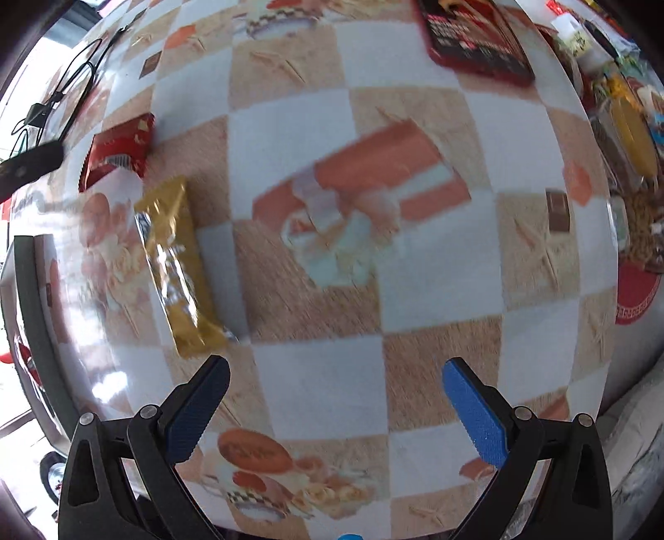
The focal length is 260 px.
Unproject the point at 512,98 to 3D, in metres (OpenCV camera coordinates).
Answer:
(0.136, -0.142, 0.120)

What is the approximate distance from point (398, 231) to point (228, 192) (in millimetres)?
110

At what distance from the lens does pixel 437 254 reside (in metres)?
0.14

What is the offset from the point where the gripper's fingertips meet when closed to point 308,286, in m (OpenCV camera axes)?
(-0.017, -0.035, 0.024)

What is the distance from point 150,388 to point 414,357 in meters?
0.23

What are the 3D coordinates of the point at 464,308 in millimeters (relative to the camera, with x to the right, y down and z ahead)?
(81, 15, 146)

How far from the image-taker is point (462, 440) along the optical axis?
0.16m

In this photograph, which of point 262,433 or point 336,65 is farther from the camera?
point 262,433

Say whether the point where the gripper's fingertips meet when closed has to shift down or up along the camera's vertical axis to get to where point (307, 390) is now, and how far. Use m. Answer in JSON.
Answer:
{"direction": "down", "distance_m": 0.035}

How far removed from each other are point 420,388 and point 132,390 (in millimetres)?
268

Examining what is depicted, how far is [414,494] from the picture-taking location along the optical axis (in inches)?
6.75

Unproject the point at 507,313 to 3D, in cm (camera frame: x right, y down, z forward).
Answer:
(11.6, 2.0, 14.4)

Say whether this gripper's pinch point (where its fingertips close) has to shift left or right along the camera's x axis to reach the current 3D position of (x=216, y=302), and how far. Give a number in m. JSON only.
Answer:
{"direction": "left", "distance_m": 0.081}

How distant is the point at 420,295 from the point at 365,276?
0.04m

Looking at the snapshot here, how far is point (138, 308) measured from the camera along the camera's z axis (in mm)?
168

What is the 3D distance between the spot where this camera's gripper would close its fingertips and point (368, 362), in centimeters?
3.6

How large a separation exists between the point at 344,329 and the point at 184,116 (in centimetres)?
20.1

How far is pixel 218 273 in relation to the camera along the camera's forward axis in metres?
0.16

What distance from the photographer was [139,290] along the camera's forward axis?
0.543ft

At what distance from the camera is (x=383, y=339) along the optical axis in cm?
15.4

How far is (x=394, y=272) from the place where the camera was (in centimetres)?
14.8

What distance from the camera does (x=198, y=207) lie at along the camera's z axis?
152 millimetres

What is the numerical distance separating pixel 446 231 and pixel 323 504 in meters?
0.26

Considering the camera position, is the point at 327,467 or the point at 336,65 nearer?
the point at 336,65
